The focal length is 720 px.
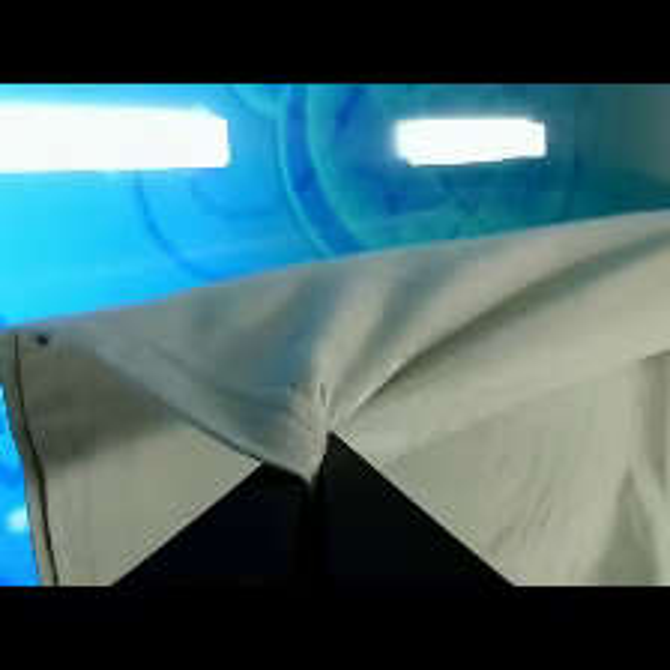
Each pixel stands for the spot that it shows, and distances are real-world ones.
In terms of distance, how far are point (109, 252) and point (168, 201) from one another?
37 millimetres

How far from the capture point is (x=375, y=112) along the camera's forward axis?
397 mm

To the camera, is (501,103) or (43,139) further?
(501,103)

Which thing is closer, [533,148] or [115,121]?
[115,121]

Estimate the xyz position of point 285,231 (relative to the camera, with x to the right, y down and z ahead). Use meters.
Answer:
(-0.014, -0.059, 0.369)

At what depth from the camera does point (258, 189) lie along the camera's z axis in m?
0.354

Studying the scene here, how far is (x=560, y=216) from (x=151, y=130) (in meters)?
0.322

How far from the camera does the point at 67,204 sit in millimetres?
295

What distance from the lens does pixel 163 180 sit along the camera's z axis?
322 millimetres

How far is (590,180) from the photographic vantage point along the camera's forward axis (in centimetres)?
53.7

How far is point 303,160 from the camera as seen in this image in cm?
37.0

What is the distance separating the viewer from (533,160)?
0.493 m

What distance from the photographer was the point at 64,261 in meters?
0.296

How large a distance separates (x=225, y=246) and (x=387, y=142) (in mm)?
123

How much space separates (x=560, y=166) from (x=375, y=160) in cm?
18.2

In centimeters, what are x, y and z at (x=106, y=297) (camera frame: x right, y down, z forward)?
(-8.9, -2.1, 30.9)

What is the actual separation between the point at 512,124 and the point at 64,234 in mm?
312

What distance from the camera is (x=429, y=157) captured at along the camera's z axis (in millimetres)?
428

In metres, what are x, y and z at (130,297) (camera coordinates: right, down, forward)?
(-0.080, -0.022, 0.315)

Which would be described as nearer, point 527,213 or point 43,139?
point 43,139

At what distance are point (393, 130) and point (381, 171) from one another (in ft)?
0.083
